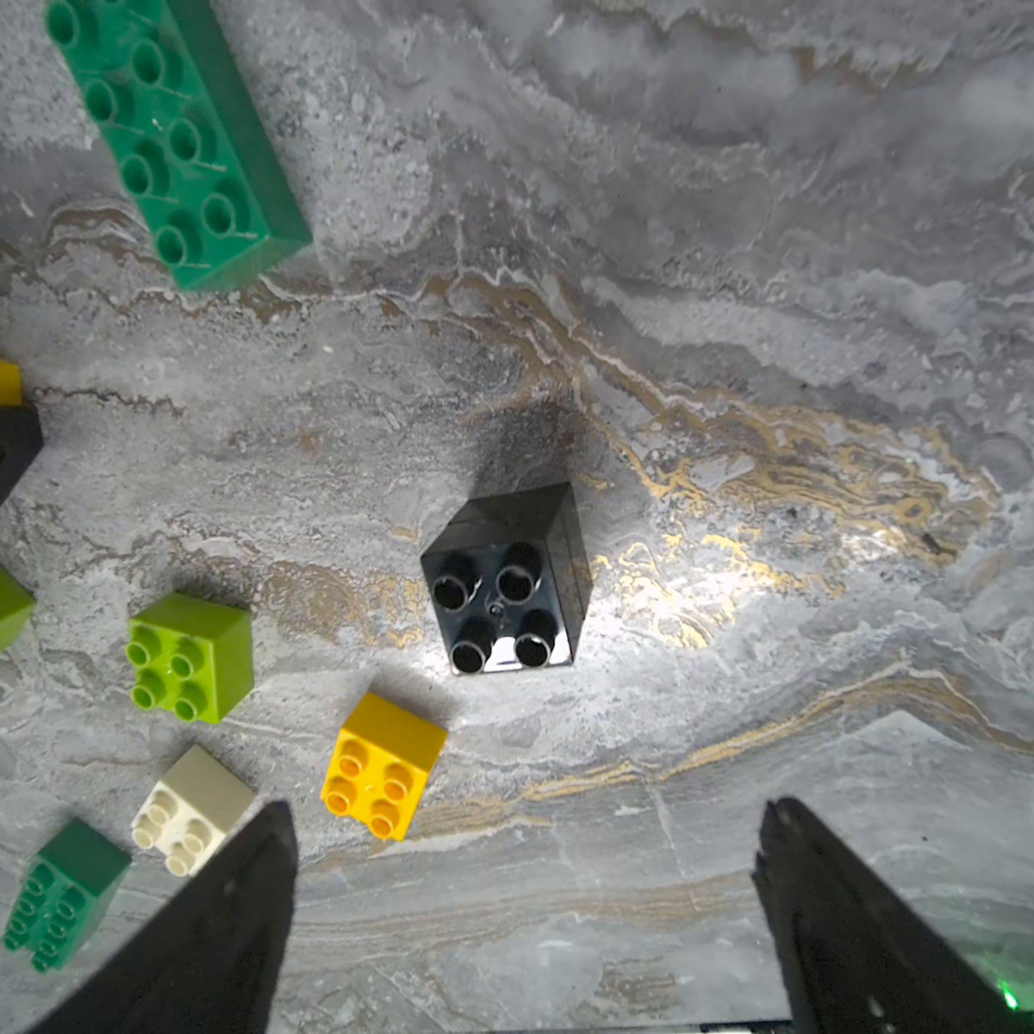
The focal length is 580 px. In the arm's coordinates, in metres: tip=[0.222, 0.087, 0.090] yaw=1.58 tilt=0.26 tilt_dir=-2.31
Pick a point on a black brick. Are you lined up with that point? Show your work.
Black brick: at (508, 594)
Spot straight below the gripper: (595, 604)
Offset right in the image ≈ -0.016 m
Offset up in the image ≈ 0.020 m
Image right, in the arm's axes = (cos(yaw), sin(yaw)) = (cos(1.58), sin(1.58)) = (-0.009, 1.000)
Image up, in the arm's axes = (-sin(yaw), cos(yaw)) = (-1.000, -0.009)
Move = offset right × image right + offset up × image up = -0.016 × (-0.009, 1.000) + 0.020 × (-1.000, -0.009) = (-0.020, -0.016) m
Target = tip + move = (0.222, 0.087) + (-0.020, -0.016) = (0.202, 0.071) m
Distance to move = √((-0.020)² + (-0.016)²) = 0.026 m
Lined up (within 0.02 m)? 0.026 ≥ 0.02, so no
